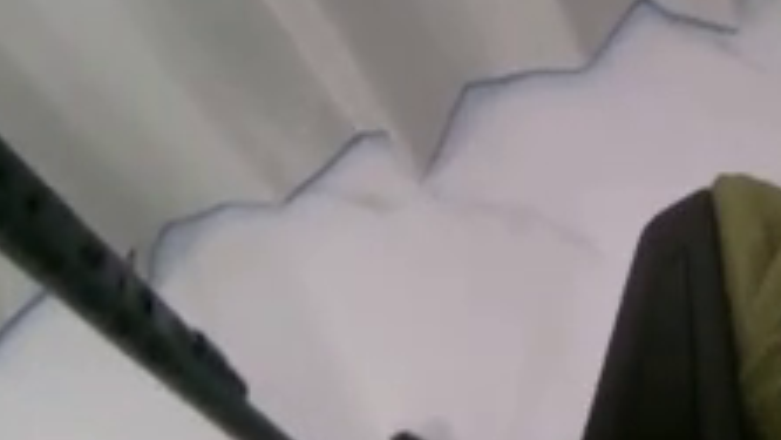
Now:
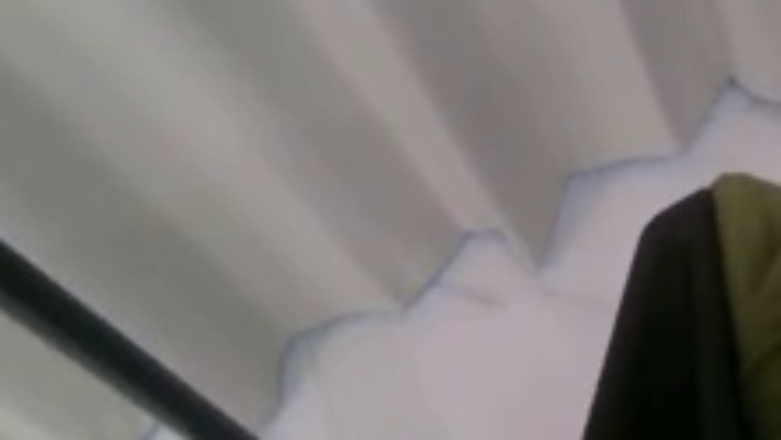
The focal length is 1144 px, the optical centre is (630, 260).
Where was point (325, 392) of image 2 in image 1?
[198, 282]
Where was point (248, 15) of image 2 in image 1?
out of view
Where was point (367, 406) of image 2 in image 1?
[247, 309]
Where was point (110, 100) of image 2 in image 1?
out of view
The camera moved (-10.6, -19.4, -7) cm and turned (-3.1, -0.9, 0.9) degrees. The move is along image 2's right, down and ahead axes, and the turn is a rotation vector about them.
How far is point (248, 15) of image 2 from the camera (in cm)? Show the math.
In image 1: out of view, so can't triangulate
Depth: about 110.9 cm
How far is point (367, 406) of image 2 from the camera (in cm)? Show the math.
In image 1: (247, 309)
Lens distortion: small
With the camera's turn undone = (247, 309) rotated by (3.1, 0.9, -0.9) degrees = (268, 253)
Parallax in y = 253 - 406 = -153 px
Pixels from centre = 253 - 260 = -7 px
Depth = (focal length * move down - pixels from centre * move ahead) / parallax = (1144 * (-19.4) - (-7) * (-7)) / (-153) = (-22193.6 - 49) / (-153) = -22242.6 / (-153) = 145.4 cm
